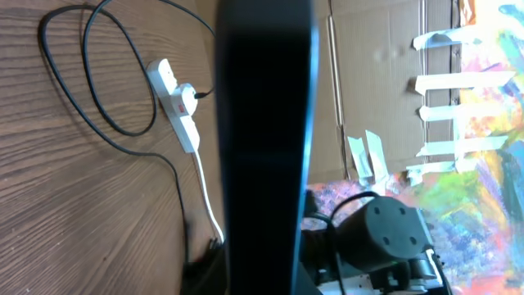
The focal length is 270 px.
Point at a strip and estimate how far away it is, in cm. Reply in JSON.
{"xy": [359, 155], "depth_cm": 104.2}
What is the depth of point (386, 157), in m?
1.04
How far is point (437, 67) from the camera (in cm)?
93.3
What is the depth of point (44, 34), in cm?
27.0
